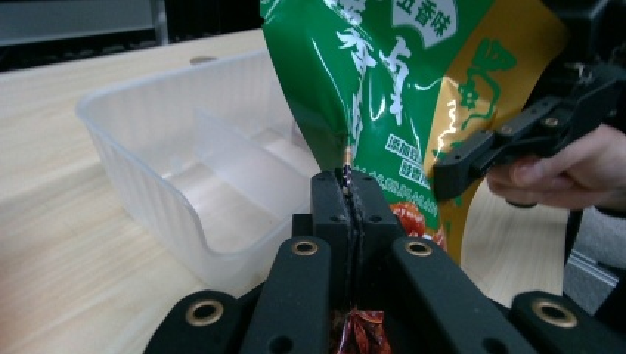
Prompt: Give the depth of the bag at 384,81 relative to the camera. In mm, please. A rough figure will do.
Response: It's roughly 136 millimeters from the lens.

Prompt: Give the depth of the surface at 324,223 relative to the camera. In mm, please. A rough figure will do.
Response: It's roughly 75 millimeters from the lens.

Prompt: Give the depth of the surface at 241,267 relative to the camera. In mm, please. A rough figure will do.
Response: It's roughly 205 millimeters from the lens.

